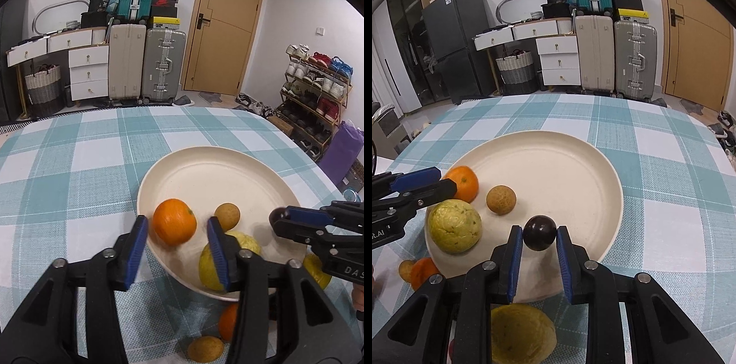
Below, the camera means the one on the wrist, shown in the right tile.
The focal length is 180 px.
Prompt: Grasp planning: width of the small brown round fruit at pixel x=501, y=199? No need to be exact.
Response: 3 cm

Prompt: Compare the small brown round fruit at pixel x=501, y=199 with the dark round fruit at pixel x=540, y=232: which one is closer to the camera?
Response: the dark round fruit

Prompt: Tell me if the dark round fruit at pixel x=540, y=232 would slide into a 5 cm opening without touching the sides.
Response: yes

